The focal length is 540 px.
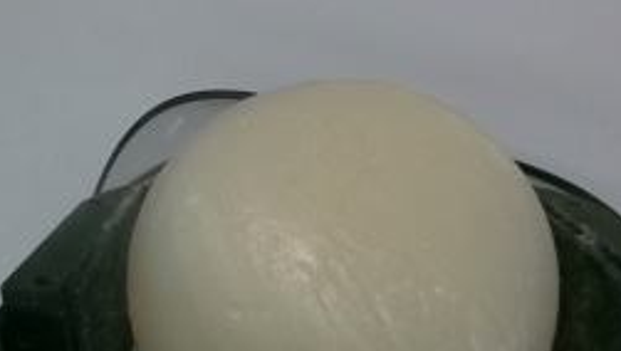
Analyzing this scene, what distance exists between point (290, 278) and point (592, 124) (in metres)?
0.15

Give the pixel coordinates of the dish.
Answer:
[159, 124]

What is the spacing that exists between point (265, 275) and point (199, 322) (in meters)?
0.01

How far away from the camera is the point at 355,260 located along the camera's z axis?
69 mm

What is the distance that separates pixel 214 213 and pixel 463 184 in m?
0.04

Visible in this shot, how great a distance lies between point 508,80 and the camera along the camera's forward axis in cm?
19.3

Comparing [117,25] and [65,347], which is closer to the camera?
[65,347]

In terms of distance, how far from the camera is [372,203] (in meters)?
0.07

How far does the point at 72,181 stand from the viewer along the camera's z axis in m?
0.19

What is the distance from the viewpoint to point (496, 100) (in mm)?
189

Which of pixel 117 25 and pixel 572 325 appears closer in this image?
pixel 572 325

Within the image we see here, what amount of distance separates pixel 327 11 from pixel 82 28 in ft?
0.36

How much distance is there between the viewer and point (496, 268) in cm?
7.0

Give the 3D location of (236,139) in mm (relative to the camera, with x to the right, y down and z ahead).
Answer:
(-11, -5, 79)

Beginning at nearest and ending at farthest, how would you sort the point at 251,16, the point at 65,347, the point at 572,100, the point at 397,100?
the point at 65,347
the point at 397,100
the point at 572,100
the point at 251,16

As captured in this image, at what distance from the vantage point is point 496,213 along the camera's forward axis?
0.07m

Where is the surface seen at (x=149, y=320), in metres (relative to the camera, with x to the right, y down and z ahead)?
(-0.022, 0.020, 0.073)

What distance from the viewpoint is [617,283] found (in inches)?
2.81
